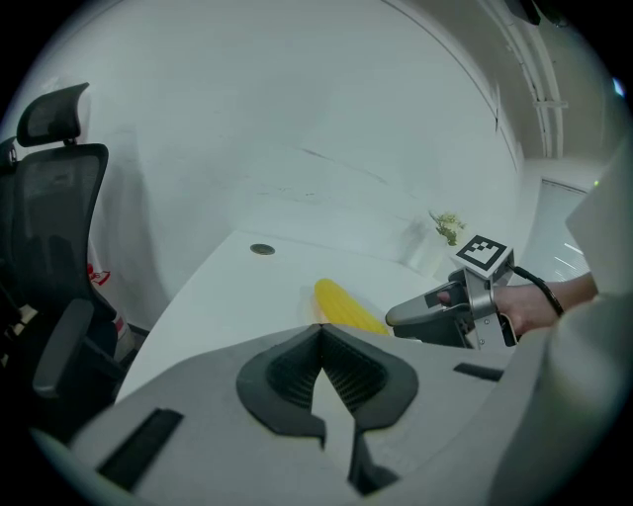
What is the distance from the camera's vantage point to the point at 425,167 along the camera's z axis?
0.549 m

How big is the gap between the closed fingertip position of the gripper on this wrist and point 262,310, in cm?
14.0

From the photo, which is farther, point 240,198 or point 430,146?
point 430,146

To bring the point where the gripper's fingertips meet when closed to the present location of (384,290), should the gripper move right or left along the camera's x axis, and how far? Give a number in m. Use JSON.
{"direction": "right", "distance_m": 0.171}

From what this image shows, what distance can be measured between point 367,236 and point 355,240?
0.057m

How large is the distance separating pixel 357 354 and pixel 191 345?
0.178m

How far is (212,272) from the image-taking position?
0.820 ft

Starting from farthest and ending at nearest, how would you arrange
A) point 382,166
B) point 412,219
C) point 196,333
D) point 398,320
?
point 412,219
point 382,166
point 398,320
point 196,333

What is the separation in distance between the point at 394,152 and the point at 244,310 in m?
0.704

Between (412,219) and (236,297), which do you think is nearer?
(236,297)

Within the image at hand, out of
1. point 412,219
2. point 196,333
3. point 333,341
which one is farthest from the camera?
point 412,219

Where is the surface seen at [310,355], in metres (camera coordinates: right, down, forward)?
(-0.006, 0.068, 0.087)

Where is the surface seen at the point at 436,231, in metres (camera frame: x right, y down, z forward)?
(0.573, -0.100, 0.612)

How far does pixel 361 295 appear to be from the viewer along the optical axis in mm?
329

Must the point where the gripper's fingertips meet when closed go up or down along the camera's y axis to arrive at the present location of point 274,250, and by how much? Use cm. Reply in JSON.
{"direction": "up", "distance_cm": 5.8}

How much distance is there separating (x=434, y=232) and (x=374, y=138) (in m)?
0.525

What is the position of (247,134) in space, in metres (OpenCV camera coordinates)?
(-0.224, -0.373, 0.375)

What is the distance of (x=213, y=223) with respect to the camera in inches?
17.89

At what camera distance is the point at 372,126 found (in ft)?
1.451

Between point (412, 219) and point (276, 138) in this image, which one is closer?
point (276, 138)

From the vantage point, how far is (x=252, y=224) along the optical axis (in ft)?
1.613

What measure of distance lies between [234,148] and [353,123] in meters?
0.414

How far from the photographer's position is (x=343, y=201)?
0.533 metres

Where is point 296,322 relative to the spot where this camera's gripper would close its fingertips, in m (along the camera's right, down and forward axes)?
(-0.041, 0.051, 0.097)

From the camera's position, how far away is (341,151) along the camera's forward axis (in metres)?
0.461

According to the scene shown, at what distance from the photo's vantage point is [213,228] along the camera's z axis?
460mm

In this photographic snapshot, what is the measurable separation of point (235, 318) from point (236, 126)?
0.541 m
